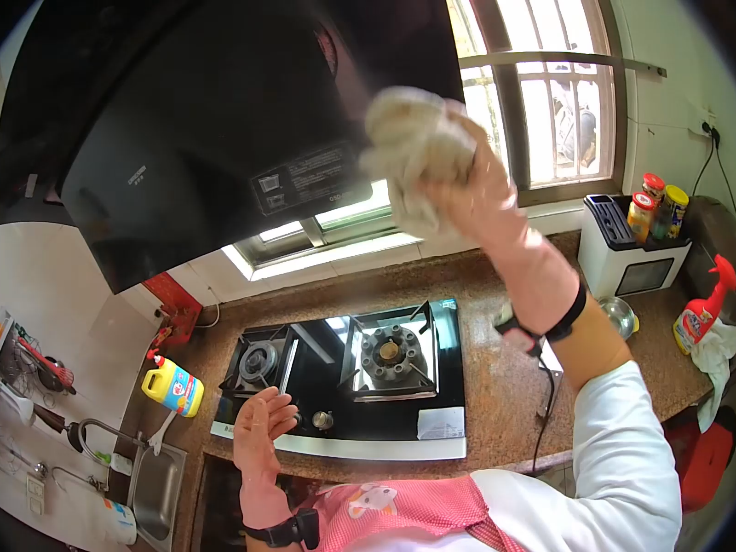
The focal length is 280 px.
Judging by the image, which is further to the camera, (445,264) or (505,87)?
(445,264)

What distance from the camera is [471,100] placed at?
607 mm

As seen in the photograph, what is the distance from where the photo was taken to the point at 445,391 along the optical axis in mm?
548

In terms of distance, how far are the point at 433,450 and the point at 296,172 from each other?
0.538m

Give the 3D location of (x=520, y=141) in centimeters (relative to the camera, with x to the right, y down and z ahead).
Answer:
(35.7, -31.8, 53.5)

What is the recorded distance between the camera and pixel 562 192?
60.4 centimetres

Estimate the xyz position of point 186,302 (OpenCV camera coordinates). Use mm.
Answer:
(-749, 104, 989)

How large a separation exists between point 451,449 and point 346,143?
1.789 ft

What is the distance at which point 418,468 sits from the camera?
18.39 inches

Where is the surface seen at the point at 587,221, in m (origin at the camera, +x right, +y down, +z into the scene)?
(0.539, -0.139, 0.526)

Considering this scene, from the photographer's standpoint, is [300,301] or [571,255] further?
[300,301]

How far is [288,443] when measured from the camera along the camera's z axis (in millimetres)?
588

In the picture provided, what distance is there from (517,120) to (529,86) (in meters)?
0.173

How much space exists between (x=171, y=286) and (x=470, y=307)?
1.100m

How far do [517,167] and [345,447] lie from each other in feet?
2.491

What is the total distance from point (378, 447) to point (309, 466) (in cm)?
18.5

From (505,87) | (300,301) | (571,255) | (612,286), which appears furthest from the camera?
(300,301)

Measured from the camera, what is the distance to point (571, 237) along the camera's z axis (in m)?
0.630

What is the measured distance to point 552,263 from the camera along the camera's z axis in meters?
0.215

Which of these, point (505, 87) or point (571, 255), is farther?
point (571, 255)

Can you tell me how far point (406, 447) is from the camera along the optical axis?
0.495m

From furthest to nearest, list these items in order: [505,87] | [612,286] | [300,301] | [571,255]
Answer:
[300,301]
[571,255]
[612,286]
[505,87]

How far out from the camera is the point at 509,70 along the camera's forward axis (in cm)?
41.6
